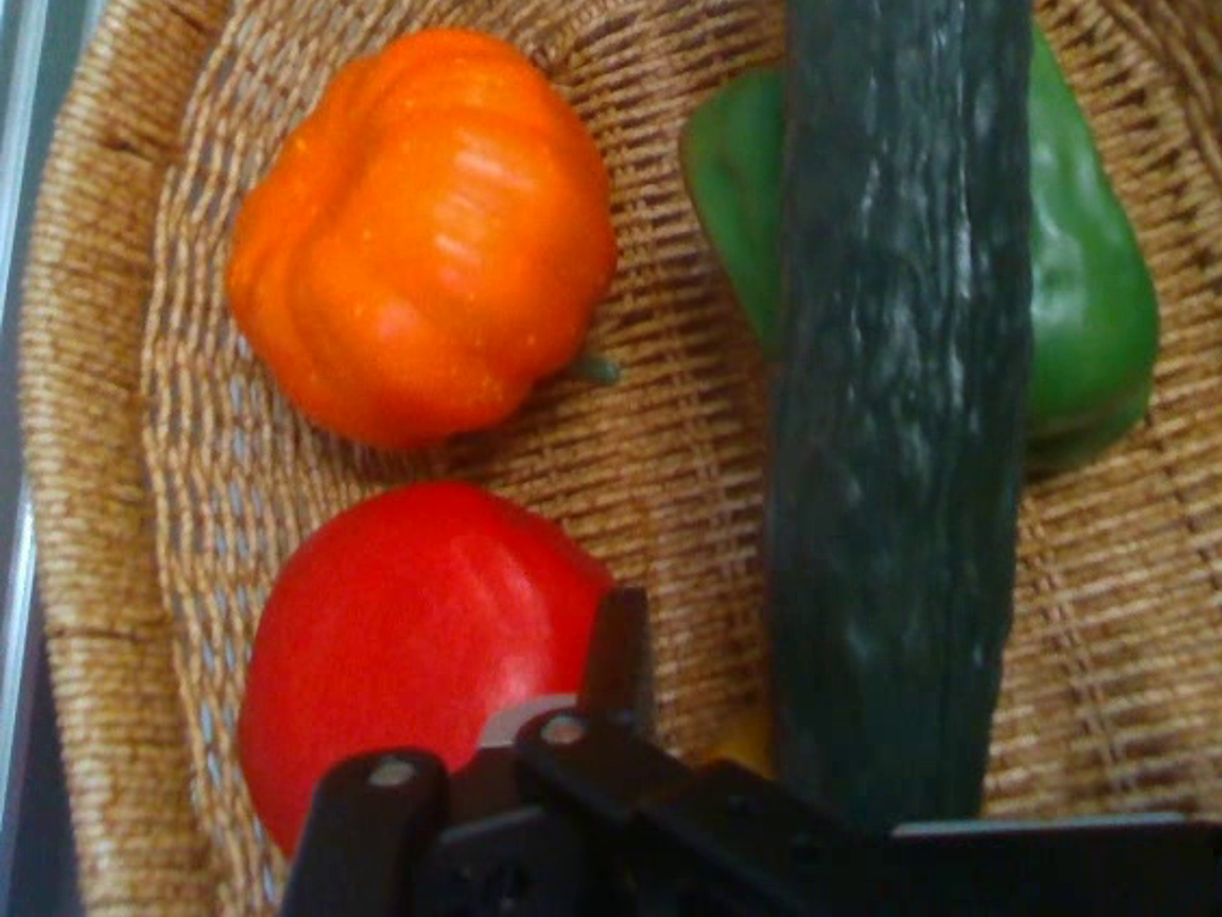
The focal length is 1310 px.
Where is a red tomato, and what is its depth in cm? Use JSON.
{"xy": [401, 636], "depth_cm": 21.2}
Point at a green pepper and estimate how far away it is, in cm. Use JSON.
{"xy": [1095, 289], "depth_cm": 20.1}
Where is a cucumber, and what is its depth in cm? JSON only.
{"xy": [898, 373], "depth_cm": 16.9}
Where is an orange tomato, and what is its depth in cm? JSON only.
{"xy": [412, 235], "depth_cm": 22.3}
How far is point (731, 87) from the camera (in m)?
0.225
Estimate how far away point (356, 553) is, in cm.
22.3
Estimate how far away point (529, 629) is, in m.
0.212
